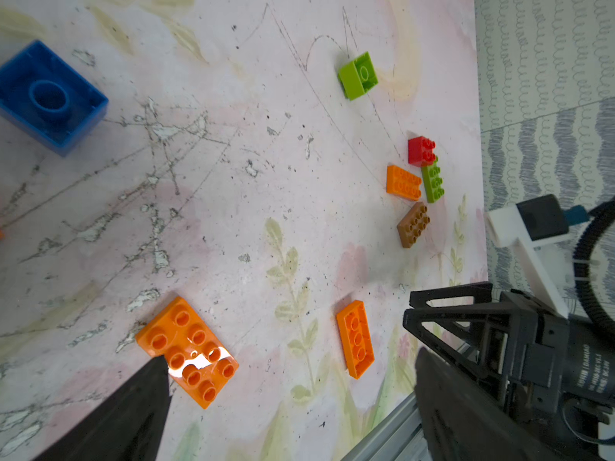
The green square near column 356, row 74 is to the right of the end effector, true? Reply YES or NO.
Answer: YES
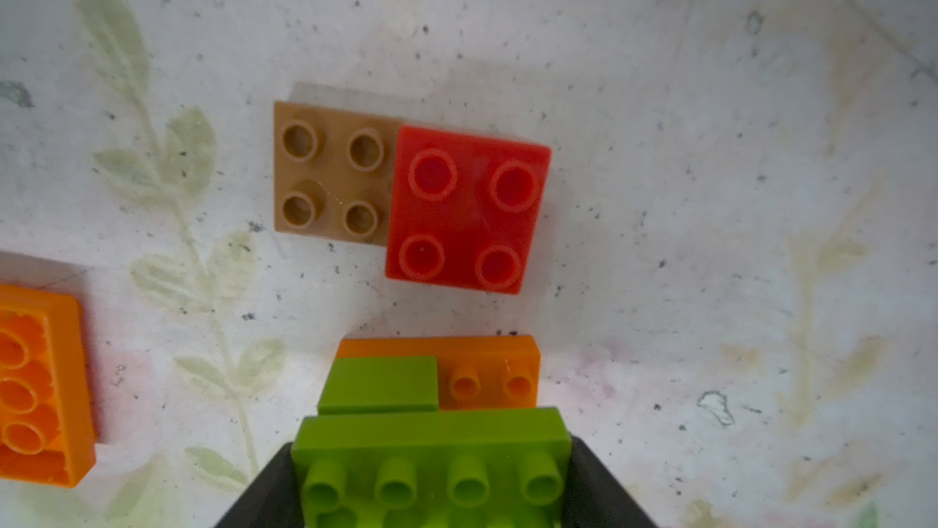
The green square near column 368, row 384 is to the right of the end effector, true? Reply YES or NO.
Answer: NO
